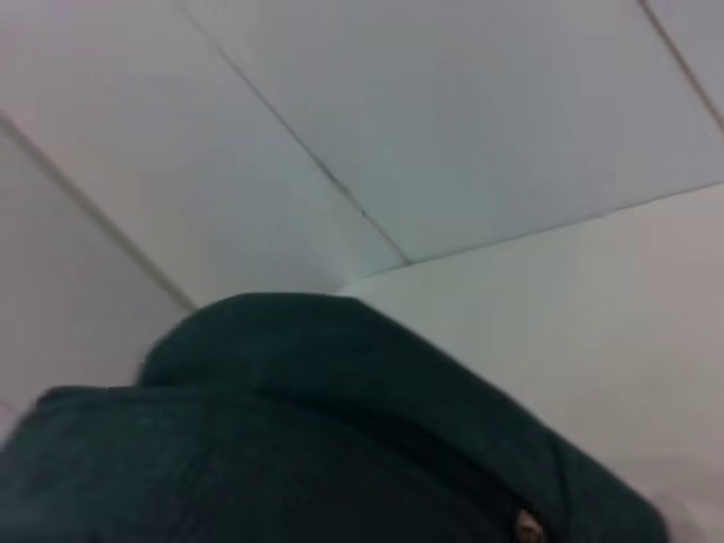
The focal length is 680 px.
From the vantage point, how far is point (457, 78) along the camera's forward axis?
0.501 metres

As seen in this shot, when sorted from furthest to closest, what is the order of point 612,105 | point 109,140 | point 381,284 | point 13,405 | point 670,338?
point 13,405 → point 109,140 → point 381,284 → point 612,105 → point 670,338

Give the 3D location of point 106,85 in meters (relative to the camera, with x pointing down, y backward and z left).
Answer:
(-0.223, -0.812, 0.309)

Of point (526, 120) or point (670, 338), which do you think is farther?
point (526, 120)

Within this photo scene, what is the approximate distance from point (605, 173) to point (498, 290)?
0.410 ft

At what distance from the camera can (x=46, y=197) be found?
3.949 ft

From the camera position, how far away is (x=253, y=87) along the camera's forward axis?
65.0 cm

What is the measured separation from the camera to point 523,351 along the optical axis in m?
0.458

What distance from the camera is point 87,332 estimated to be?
47.76 inches

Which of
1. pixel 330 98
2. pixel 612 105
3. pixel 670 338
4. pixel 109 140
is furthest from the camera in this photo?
pixel 109 140

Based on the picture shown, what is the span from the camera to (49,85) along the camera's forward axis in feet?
2.975

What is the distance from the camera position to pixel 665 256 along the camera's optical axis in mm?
430

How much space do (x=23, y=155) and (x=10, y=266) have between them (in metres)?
0.193

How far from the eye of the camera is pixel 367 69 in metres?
0.546

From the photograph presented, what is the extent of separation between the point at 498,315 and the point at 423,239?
6.59 inches

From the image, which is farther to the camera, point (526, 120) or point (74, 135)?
point (74, 135)

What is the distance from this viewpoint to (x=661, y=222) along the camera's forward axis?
1.516ft

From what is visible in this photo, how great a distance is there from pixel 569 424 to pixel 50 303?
105.5 cm

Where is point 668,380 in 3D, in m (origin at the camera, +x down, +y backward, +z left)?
(0.053, -0.345, -0.149)

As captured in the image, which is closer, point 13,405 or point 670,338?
point 670,338

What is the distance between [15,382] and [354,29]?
944mm

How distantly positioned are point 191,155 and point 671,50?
567 mm

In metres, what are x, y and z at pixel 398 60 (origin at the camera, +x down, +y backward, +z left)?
(-0.162, -0.520, -0.022)
